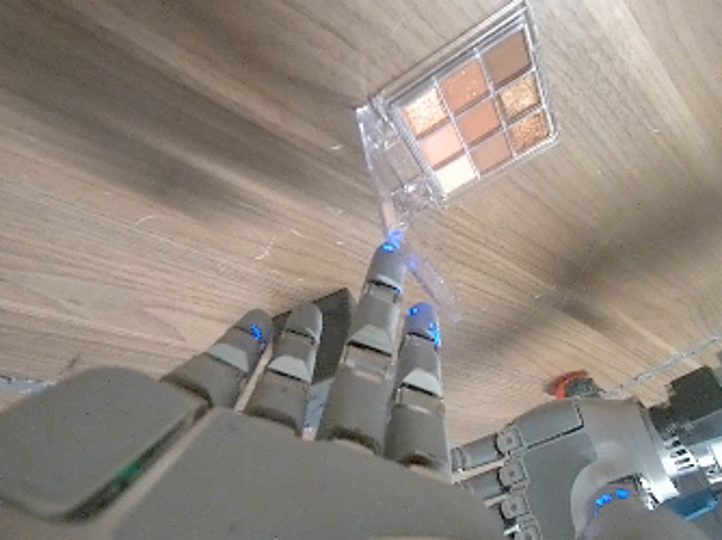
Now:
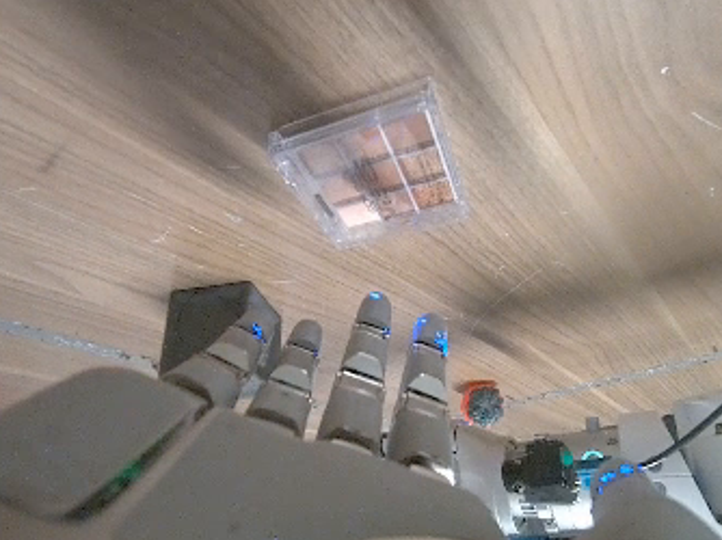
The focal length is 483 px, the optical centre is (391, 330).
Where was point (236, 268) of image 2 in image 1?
[333, 274]
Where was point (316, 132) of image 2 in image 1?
[418, 83]
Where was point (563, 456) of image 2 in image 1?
[719, 382]
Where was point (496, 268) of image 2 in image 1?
[587, 218]
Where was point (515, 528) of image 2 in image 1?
[672, 484]
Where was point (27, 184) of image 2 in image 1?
[145, 213]
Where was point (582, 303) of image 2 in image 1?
[675, 244]
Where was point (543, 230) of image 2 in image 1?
[635, 157]
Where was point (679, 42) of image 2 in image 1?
out of view
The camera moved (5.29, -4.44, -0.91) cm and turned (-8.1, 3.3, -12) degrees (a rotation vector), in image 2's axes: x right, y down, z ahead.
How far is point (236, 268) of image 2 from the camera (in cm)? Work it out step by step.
Match in image 1: (333, 274)
Lens distortion: small
With the camera's turn undone = (333, 274) rotated by (8.1, -3.3, 12) degrees = (323, 189)
Shift in x = 323 − 236 = 87 px
Pixels from centre = 323 − 391 = -68 px
Depth = (focal length × move right − pixels from centre × move ahead) / shift = (483 × 5.29 − (-68) × (-0.91)) / 87 = (2555.07 − 61.88) / 87 = 2493.19 / 87 = 28.7 cm
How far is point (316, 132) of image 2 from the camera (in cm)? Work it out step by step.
Match in image 1: (418, 83)
Lens distortion: small, but non-square pixels can throw off triangulation
Depth ≈ 19.1 cm
